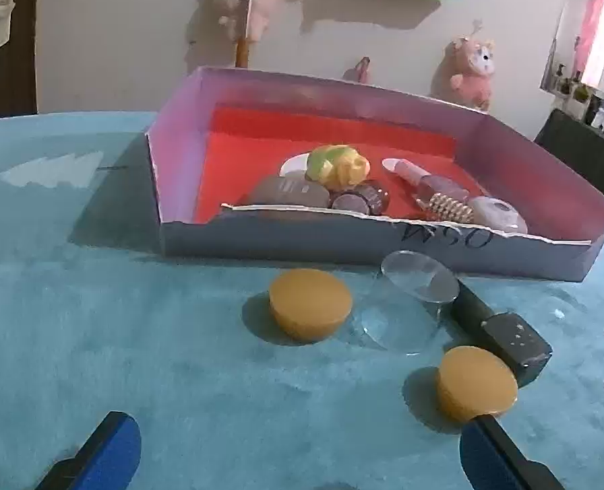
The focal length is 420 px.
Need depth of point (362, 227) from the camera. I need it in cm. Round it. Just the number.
21
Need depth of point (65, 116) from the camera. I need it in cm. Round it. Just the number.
42
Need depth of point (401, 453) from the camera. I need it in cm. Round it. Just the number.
14
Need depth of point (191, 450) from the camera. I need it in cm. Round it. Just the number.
13
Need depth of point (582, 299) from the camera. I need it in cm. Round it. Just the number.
26
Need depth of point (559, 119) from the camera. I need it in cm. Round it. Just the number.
132
